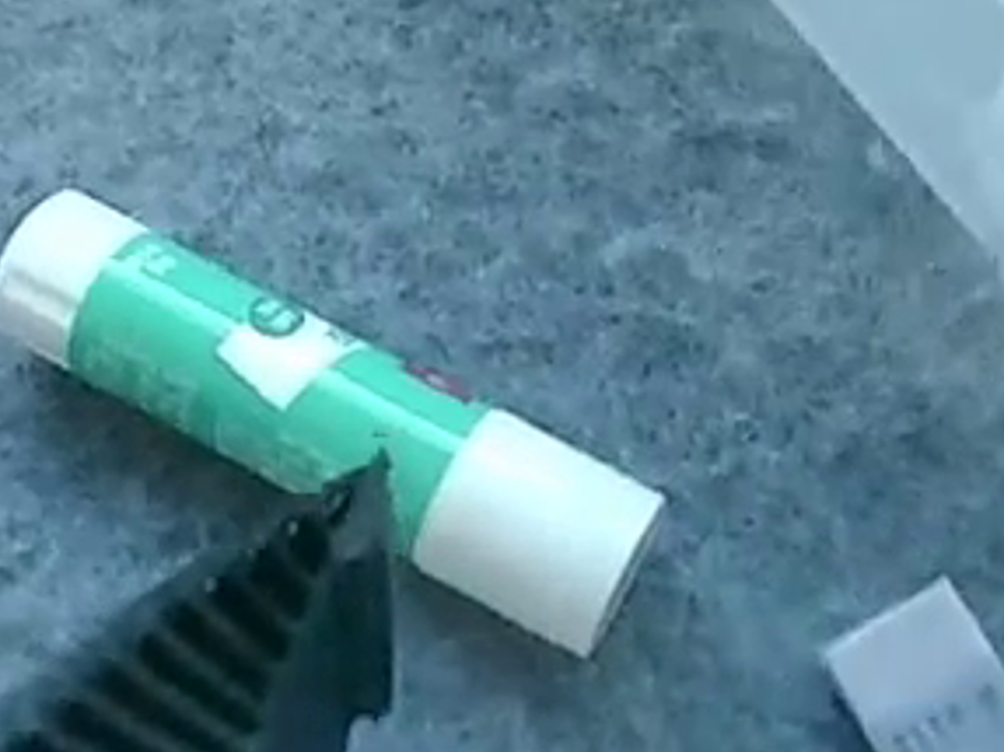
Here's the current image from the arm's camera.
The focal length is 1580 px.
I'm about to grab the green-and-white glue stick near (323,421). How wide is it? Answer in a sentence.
The estimated width of the green-and-white glue stick near (323,421) is 2.0 cm.
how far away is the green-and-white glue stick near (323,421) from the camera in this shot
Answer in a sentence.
Looking through the camera, the green-and-white glue stick near (323,421) is about 18.2 cm away.
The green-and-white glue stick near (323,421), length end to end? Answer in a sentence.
The object referred to as the green-and-white glue stick near (323,421) is roughly 8.5 cm long.
